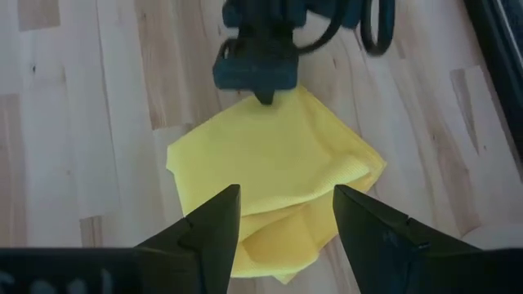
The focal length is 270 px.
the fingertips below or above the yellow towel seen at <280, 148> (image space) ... below
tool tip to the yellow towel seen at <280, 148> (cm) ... 16.4
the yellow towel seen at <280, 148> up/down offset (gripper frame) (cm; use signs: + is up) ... -3.9
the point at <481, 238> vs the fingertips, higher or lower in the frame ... lower
